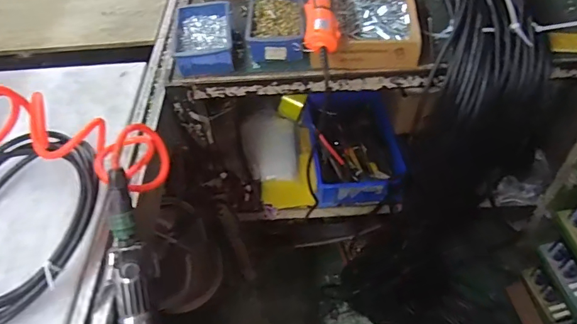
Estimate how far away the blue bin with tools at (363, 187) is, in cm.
104.5
